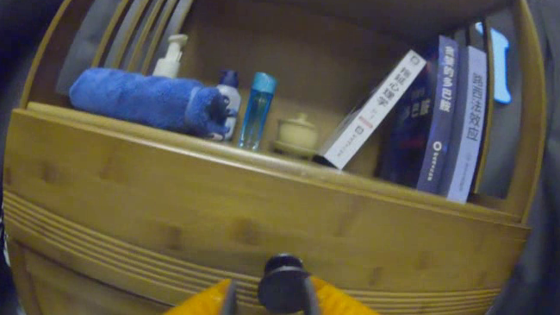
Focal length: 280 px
Given 240 mm, is pixel 420,75 nearer the camera than that? Answer: no
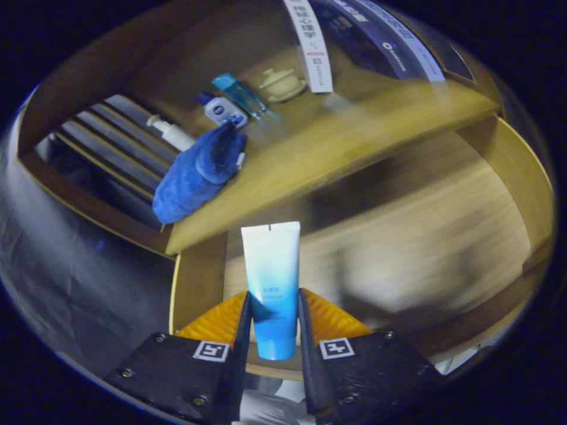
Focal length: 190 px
Given 62 mm, is the white-to-blue squeeze tube at 271,283 nearer the camera than that? Answer: no
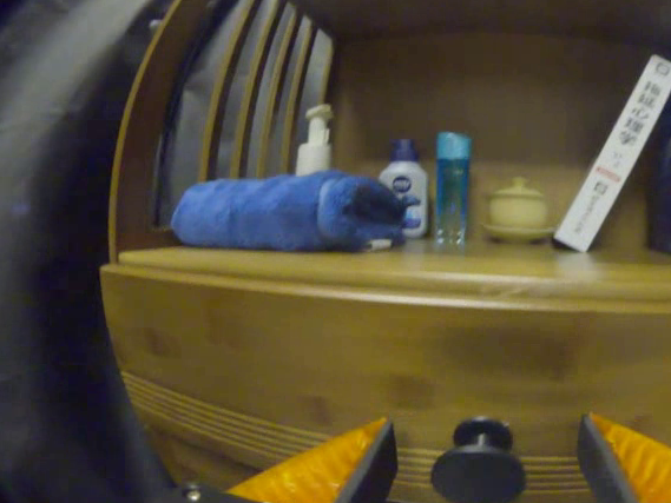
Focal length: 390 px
Given 200 mm, is the lidded jar at 517,210 nearer the camera than that? Answer: no
